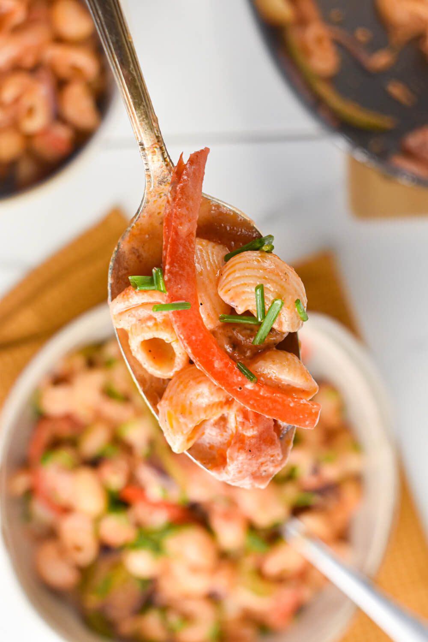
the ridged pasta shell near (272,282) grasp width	1.6 cm.
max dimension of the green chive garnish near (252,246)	1.2 cm.
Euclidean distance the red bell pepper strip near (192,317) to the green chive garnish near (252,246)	2.5 cm.
